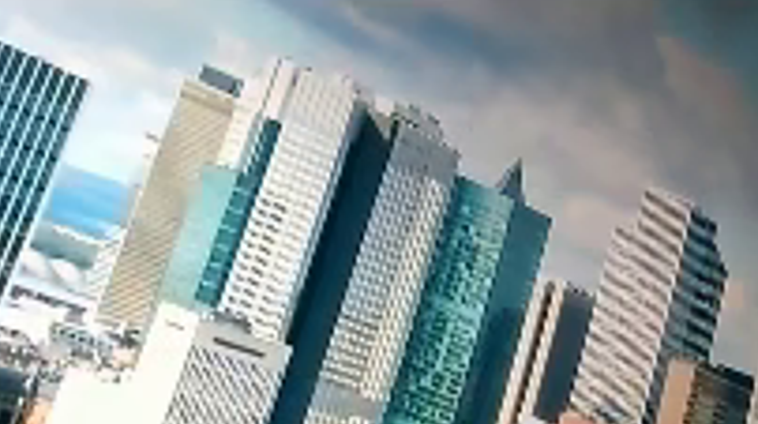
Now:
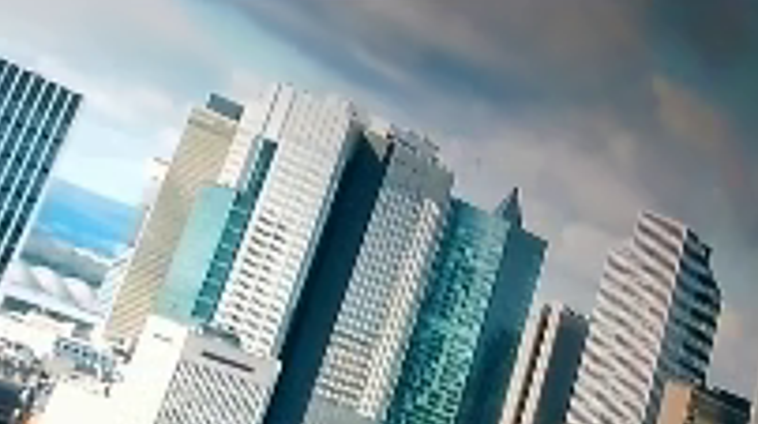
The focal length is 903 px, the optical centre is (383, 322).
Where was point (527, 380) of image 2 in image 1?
[531, 358]
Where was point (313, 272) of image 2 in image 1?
[318, 254]
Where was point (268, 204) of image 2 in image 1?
[271, 186]
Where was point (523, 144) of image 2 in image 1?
[528, 121]
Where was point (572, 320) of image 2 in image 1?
[576, 298]
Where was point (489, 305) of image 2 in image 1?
[493, 284]
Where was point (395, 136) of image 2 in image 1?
[399, 114]
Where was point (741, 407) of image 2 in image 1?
[745, 384]
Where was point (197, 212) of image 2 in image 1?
[199, 194]
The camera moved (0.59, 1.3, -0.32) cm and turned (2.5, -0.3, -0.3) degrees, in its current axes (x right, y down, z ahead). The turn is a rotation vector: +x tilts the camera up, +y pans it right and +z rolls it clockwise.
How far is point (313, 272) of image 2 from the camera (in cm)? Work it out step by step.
Match in image 1: (318, 254)
Lens distortion: small
Corrected for the turn = (318, 254) rotated by (-2.5, 0.3, 0.3) degrees = (323, 293)
Parallax in y = 293 − 272 = 21 px
Pixels from centre = 293 − 322 = -29 px
Depth = (focal length × move down − pixels from centre × move ahead) ÷ parallax = (903 × 1.3 − (-29) × (-0.32)) ÷ 21 = (1173.9 − 9.28) ÷ 21 = 1164.62 ÷ 21 = 55.5 cm
